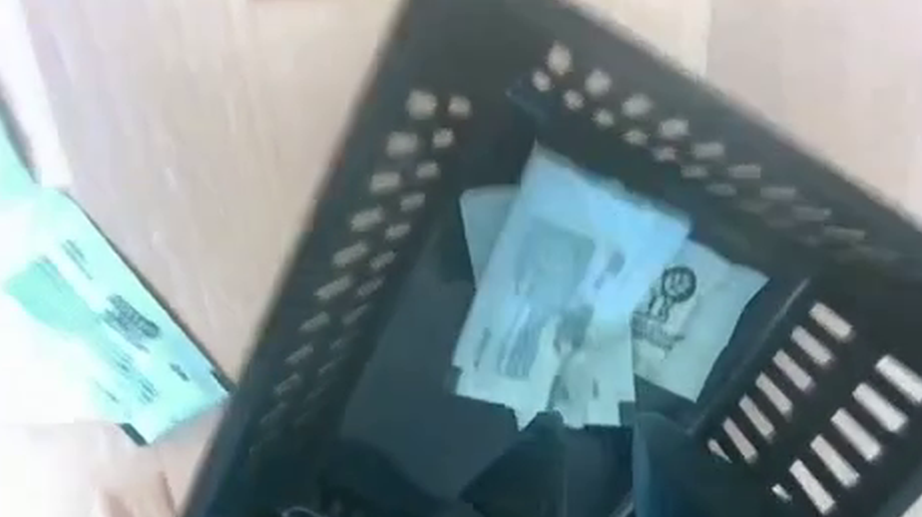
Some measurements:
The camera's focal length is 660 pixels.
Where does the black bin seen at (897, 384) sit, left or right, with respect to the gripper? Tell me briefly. To grasp the black bin seen at (897, 384), the jaws have to slide right.
